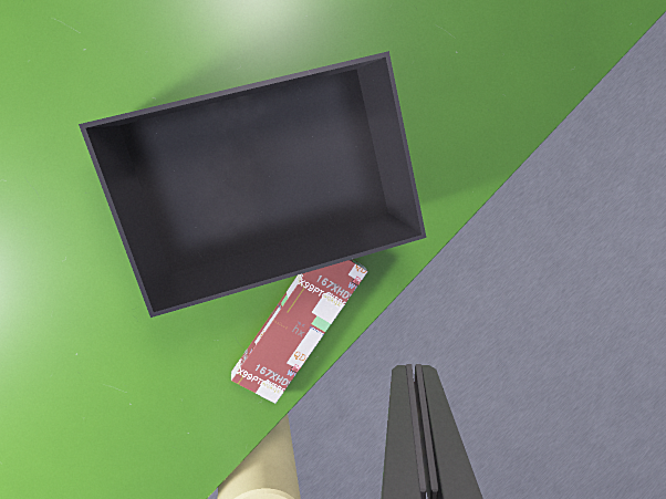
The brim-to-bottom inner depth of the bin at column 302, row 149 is 9.7 centimetres.
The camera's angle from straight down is 17°.
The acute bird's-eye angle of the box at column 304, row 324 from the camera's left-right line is 55°.
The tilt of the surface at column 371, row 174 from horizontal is 0°.
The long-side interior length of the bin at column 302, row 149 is 20.9 centimetres.
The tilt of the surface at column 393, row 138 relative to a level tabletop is 90°.
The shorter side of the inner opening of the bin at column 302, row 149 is 13.5 centimetres.
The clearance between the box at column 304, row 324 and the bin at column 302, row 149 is 0.5 centimetres.
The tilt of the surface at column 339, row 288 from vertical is 90°.
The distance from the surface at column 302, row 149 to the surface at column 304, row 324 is 16.3 centimetres.
